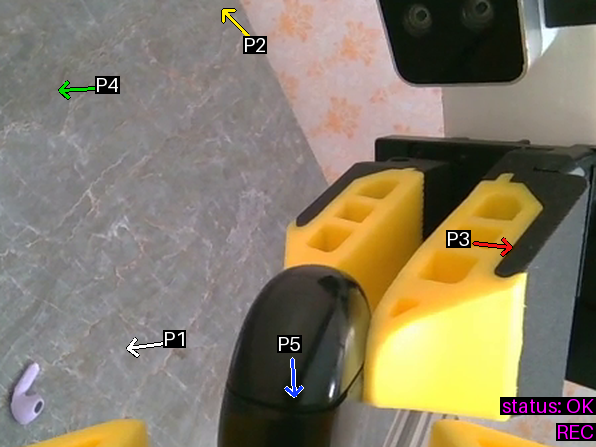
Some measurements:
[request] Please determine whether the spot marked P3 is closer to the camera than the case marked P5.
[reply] Nope
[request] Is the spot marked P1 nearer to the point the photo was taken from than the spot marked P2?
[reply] Yep
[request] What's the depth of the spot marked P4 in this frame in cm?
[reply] The estimated depth of the spot marked P4 from the camera is 37.2 centimetres.
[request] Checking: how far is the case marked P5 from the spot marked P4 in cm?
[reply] The case marked P5 and the spot marked P4 sit about 35.8 centimetres from each other.
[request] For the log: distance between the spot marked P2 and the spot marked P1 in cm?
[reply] A straight line from the spot marked P2 to the spot marked P1 would be 42.9 centimetres long.
